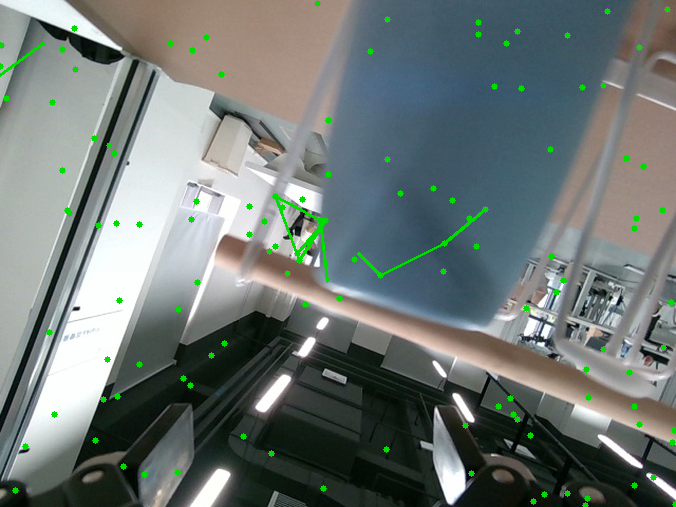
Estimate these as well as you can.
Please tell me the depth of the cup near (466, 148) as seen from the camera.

approximately 10.7 centimetres

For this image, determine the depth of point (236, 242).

approximately 15.7 centimetres

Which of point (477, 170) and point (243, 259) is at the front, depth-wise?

point (477, 170)

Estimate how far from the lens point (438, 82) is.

approximately 10.5 centimetres

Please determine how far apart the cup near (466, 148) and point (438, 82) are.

approximately 1.8 centimetres

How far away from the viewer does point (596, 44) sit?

approximately 10.1 centimetres

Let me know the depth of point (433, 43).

approximately 10.4 centimetres

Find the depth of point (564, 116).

approximately 10.4 centimetres

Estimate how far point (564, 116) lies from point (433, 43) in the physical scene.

approximately 3.8 centimetres

